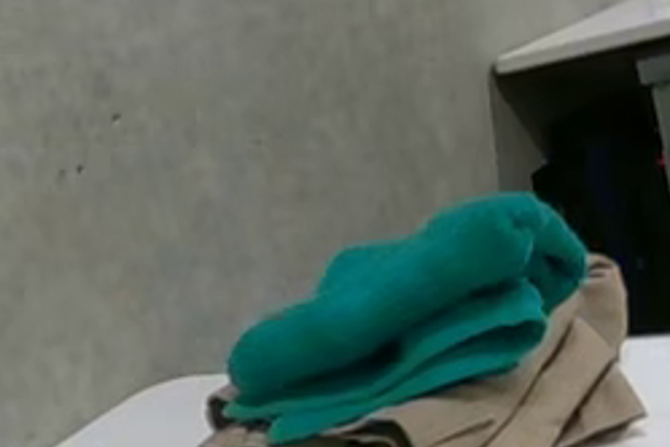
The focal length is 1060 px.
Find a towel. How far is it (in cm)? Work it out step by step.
Location: (429, 311)
Edges: (229, 373), (586, 254)
Span in pixels = √((586 - 229)² + (373 - 254)²) = 376 px
True span ≈ 22.5 cm
Depth = focal length × true span / span in pixels = 1060 × 22.5 / 376 = 63.4 cm
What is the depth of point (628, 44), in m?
1.639
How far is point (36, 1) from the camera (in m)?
0.917
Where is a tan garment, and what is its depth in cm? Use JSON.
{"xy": [493, 426], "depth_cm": 57.9}
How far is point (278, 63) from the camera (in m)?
1.224
